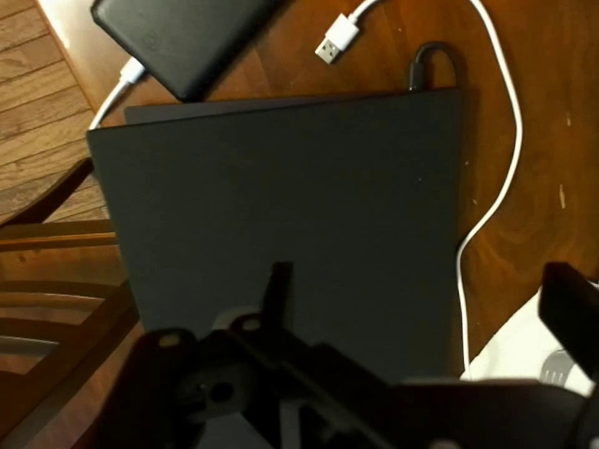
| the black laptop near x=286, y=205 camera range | 0.292 m. |
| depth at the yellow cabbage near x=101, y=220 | No yellow cabbage visible. |
